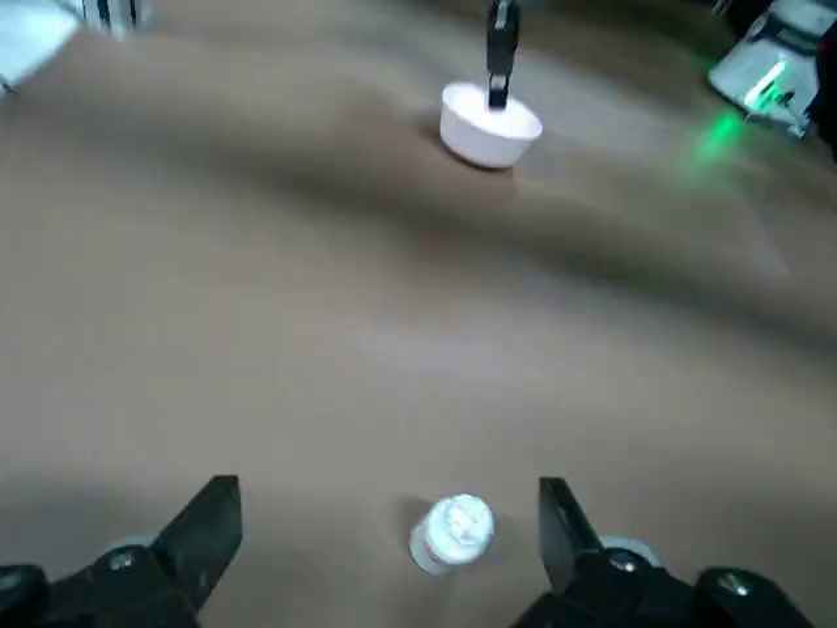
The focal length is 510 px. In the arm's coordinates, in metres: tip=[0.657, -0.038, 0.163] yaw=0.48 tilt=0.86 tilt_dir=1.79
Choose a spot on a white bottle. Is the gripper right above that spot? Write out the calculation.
White bottle: pixel (454, 531)
Where the gripper would land: (326, 594)
Offset right in the picture ≈ 0.060 m
Offset up in the picture ≈ 0.026 m
Picture right, in the arm's axes = (cos(yaw), sin(yaw)) = (cos(0.48), sin(0.48)) = (0.887, 0.462)
Picture up, in the arm's axes = (-sin(yaw), cos(yaw)) = (-0.462, 0.887)
Move = offset right × picture right + offset up × picture up = 0.060 × (0.887, 0.462) + 0.026 × (-0.462, 0.887) = (0.041, 0.051) m
Goal = tip + move = (0.657, -0.038) + (0.041, 0.051) = (0.698, 0.013) m
Distance to move = √(0.041² + 0.051²) = 0.065 m
Lined up (within 0.02 m)? 0.065 ≥ 0.02, so no
